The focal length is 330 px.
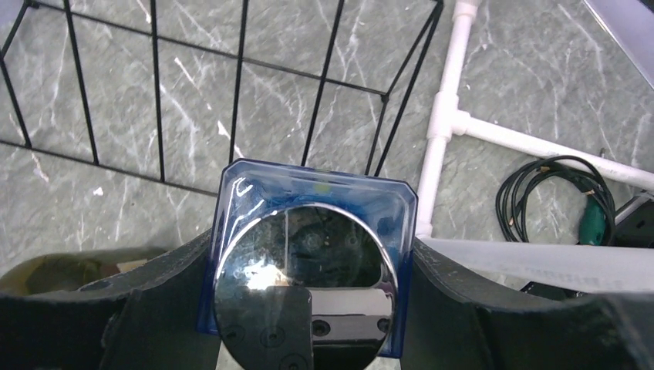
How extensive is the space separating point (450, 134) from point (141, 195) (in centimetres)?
42.3

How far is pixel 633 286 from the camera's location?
6.30 inches

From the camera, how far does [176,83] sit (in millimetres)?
461

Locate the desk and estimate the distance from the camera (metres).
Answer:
[540, 62], 0.519 metres

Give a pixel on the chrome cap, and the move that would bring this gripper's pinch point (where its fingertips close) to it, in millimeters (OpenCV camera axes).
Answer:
(305, 266), offset (0, 5, -54)

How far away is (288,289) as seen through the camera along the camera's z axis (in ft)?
0.308

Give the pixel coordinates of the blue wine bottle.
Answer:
(308, 196)

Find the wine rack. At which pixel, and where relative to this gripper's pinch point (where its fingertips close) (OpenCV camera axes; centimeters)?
(240, 59), offset (-11.6, -19.8, 32.0)

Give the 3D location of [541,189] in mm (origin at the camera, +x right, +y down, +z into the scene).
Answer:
(317, 3, 487)

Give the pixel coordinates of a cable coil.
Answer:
(554, 160)

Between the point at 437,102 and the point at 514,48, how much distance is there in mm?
176

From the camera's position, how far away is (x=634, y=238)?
0.456 m

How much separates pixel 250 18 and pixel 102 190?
0.315 meters

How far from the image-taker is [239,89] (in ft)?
1.535

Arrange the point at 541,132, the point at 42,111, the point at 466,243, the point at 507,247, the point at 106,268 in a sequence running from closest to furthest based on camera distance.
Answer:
the point at 507,247, the point at 106,268, the point at 466,243, the point at 42,111, the point at 541,132

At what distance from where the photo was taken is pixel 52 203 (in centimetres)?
42.5

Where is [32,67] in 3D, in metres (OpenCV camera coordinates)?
(-0.398, -0.162, 0.446)

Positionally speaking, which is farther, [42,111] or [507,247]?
[42,111]

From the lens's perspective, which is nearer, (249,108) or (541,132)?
(249,108)

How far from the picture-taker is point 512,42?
1.703ft

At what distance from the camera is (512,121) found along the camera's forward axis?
0.499 m

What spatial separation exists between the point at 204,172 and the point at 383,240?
1.270 feet
